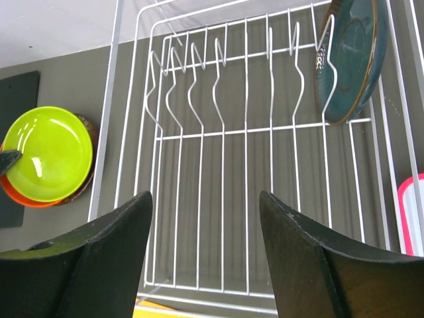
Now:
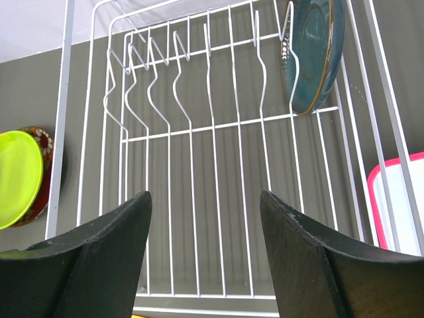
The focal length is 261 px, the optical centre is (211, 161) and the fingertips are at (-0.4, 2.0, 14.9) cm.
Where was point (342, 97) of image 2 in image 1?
[375, 110]
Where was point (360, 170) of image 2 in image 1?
[391, 182]
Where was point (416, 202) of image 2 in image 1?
out of view
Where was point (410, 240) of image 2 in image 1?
out of view
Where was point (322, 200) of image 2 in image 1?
[349, 208]
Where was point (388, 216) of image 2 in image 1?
[419, 229]
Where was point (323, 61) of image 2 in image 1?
[362, 74]
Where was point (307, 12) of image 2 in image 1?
[346, 26]
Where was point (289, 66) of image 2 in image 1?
[323, 76]
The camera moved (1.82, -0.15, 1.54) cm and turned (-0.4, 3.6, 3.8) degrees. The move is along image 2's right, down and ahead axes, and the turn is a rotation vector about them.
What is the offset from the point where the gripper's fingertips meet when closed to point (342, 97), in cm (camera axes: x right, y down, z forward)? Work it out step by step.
In image 1: (375, 110)
Lens distortion: small
Corrected for the turn = (375, 110) rotated by (0.4, -3.6, -3.8) degrees = (350, 100)
Parallax in x = 350 - 342 = 8 px, too small to triangulate
Depth: about 29.6 cm
Right of the camera = (x - centre x) * depth / focal length = (342 - 211) * 29.6 / 261 = 14.9 cm
Down from the camera = (y - centre y) * depth / focal length = (97 - 161) * 29.6 / 261 = -7.3 cm
Offset = (right, down, depth) - fingertips = (14.9, -7.3, 29.6) - (-0.4, 2.0, 14.9) = (15.3, -9.3, 14.7) cm
Would closing now pinch that exact spot? no
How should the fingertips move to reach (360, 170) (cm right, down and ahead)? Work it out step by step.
In image 1: (391, 182)
Lens distortion: small
Corrected for the turn = (391, 182) rotated by (0.4, -3.6, -3.8) degrees = (369, 168)
Parallax in x = 369 - 360 = 9 px, too small to triangulate
Depth: about 27.4 cm
Right of the camera: about 15.8 cm
Down from the camera: about 1.0 cm
Offset = (right, down, depth) - fingertips = (15.8, 1.0, 27.4) - (-0.4, 2.0, 14.9) = (16.2, -1.0, 12.5) cm
Would closing now pinch that exact spot? no
